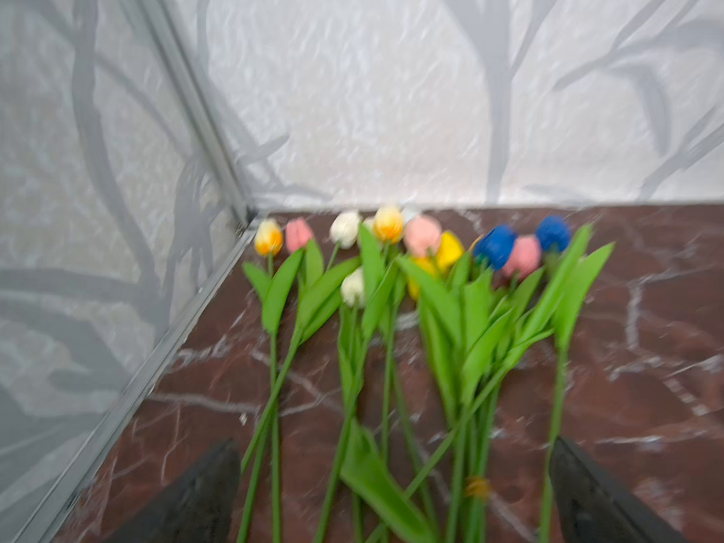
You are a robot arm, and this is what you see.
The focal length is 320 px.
the thin green stem seen at column 564, row 350 offset from the jaw tips along pointing direction: 13.4 centimeters
gripper tip distance to the white tulip seen at column 345, row 226: 31.4 centimeters
the thin green stem seen at column 564, row 350 side relative to gripper (left/right): right
